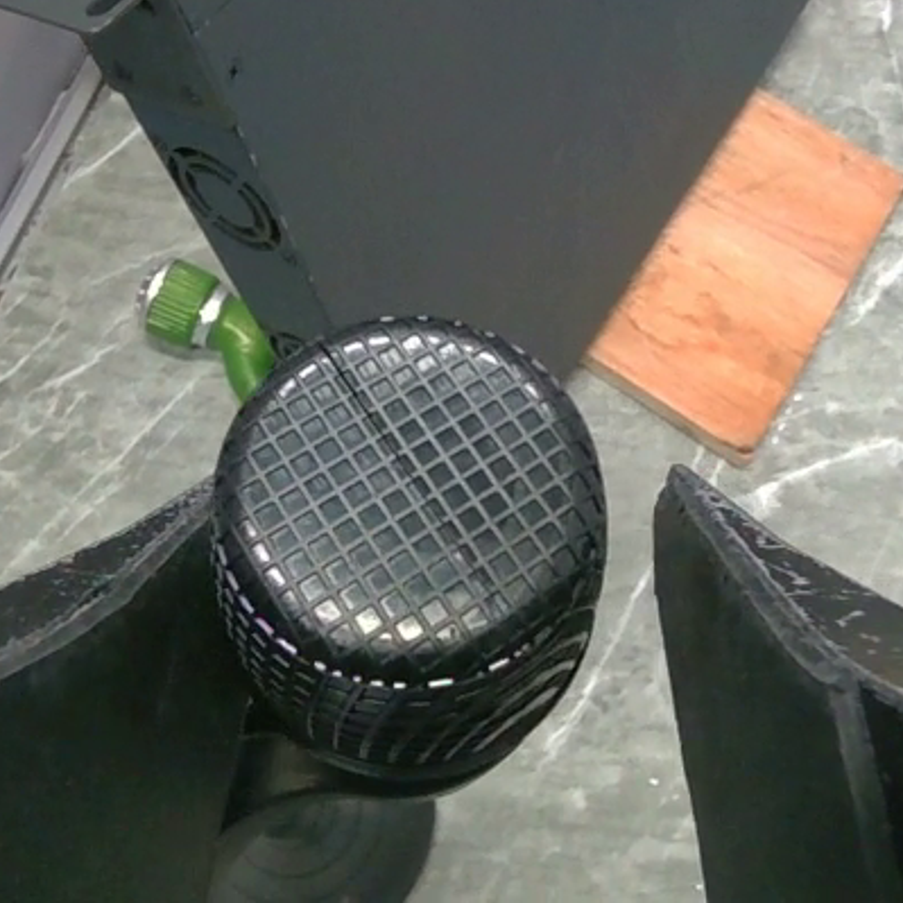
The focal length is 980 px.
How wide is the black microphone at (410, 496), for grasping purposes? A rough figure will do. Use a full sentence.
The real-world width of the black microphone at (410, 496) is close to 4 centimetres.

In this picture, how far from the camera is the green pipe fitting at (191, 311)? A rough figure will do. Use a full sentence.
The green pipe fitting at (191, 311) sits 45 centimetres from the camera.

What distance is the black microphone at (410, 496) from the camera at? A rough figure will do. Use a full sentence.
The estimated depth of the black microphone at (410, 496) from the camera is 11 centimetres.

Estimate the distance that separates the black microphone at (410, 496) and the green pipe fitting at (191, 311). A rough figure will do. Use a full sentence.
The straight-line distance between the black microphone at (410, 496) and the green pipe fitting at (191, 311) is 37 centimetres.

